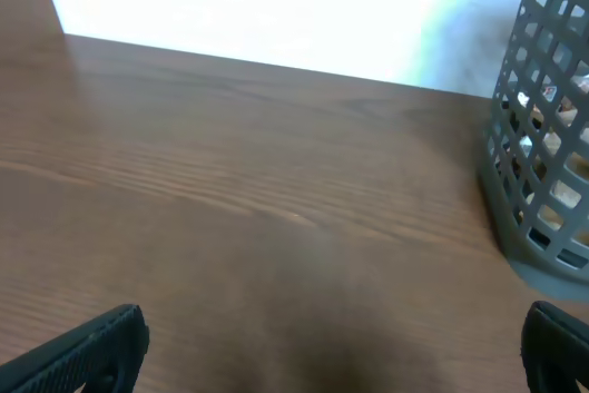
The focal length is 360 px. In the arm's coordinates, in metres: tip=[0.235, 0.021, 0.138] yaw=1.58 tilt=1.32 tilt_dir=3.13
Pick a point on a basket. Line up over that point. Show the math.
Basket: pixel (581, 154)
Where the gripper would land: below the picture
Offset right in the picture ~ 0.164 m
Offset up in the picture ~ 0.132 m
Picture right, in the arm's axes = (cos(yaw), sin(yaw)) = (cos(1.58), sin(1.58)) = (-0.009, 1.000)
Picture up, in the arm's axes = (-sin(yaw), cos(yaw)) = (-1.000, -0.009)
Move = offset right * picture right + offset up * picture up = 0.164 * (-0.009, 1.000) + 0.132 * (-1.000, -0.009) = (-0.133, 0.163) m
Goal = tip + move = (0.235, 0.021) + (-0.133, 0.163) = (0.102, 0.184) m
Distance to move = sqrt((-0.133)**2 + 0.163**2) = 0.210 m
Lined up before moving (within 0.02 m)? 0.210 >= 0.02, so no
